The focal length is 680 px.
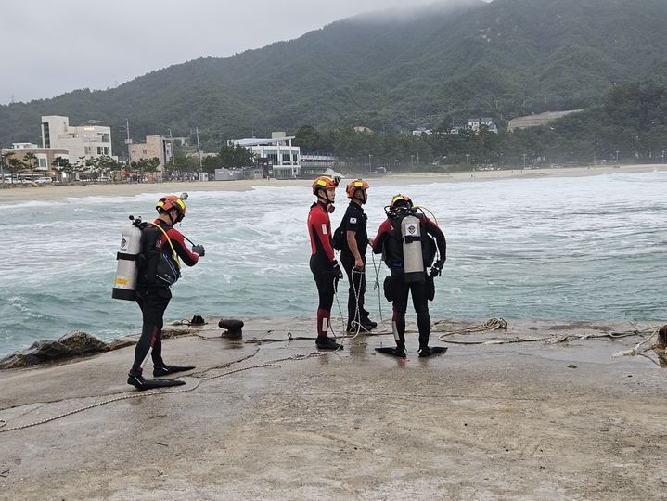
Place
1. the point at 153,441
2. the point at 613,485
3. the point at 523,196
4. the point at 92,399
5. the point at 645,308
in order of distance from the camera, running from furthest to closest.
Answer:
the point at 523,196, the point at 645,308, the point at 92,399, the point at 153,441, the point at 613,485

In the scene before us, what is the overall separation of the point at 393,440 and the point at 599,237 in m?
17.8

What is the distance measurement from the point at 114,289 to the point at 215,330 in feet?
11.4

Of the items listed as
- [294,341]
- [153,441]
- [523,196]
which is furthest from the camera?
[523,196]

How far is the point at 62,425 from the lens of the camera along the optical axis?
4.87 metres

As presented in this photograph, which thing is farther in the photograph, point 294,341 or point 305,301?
point 305,301

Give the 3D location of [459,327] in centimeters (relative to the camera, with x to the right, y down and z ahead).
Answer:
(165, 100, 885)

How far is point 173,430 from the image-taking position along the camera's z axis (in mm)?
4602

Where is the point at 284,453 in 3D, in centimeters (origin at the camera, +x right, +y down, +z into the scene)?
(-30, 122, 407)

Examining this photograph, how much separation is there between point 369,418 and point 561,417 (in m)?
1.33

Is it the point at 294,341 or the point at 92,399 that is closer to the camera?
the point at 92,399

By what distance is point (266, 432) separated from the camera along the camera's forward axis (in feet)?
14.7

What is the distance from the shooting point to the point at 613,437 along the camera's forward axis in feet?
13.8

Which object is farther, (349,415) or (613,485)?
(349,415)

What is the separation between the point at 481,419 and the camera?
15.2 feet

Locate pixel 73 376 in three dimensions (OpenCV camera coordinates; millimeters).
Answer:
(-2528, 1223, 6586)

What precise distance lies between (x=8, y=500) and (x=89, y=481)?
41cm

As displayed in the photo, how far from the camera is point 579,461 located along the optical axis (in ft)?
12.5

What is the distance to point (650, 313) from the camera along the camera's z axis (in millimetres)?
10086

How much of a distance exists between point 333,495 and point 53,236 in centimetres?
2335

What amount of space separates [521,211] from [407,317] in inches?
922

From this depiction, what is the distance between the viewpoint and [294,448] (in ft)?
13.6

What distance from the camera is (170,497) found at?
3.47 m
